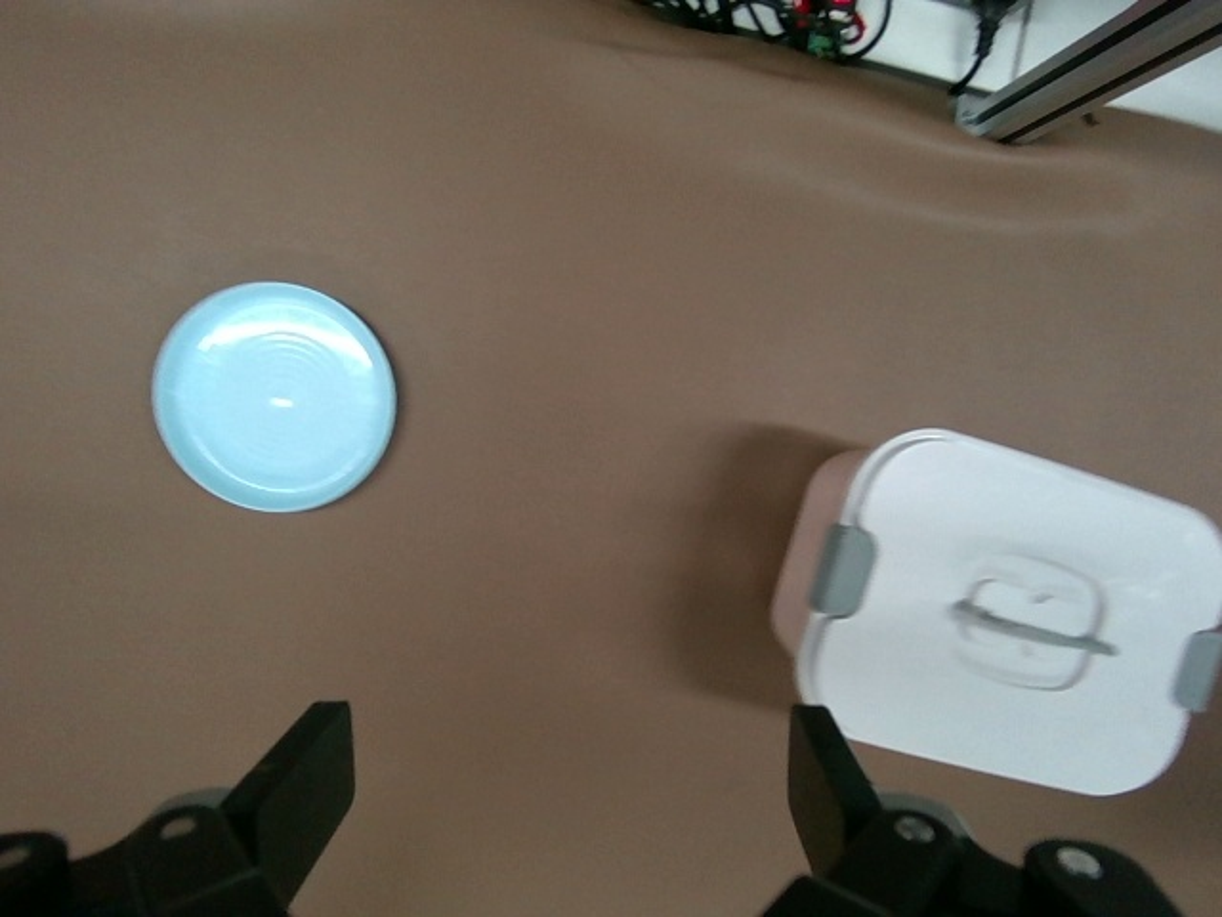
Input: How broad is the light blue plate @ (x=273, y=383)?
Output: Around 189 millimetres
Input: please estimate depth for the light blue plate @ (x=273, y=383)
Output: Around 607 millimetres
